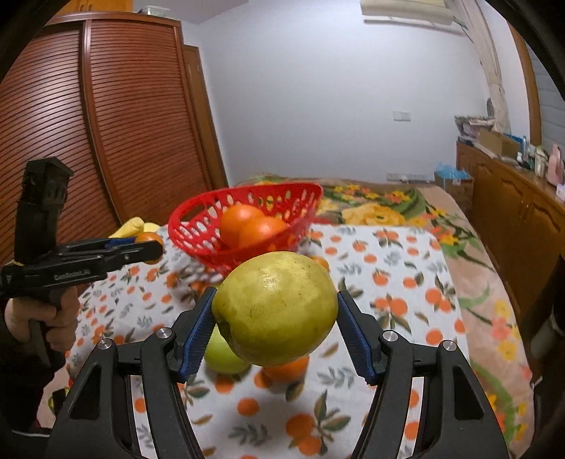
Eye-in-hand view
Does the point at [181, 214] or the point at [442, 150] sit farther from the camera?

the point at [442, 150]

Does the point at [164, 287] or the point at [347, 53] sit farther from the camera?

the point at [347, 53]

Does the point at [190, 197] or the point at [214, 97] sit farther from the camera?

the point at [214, 97]

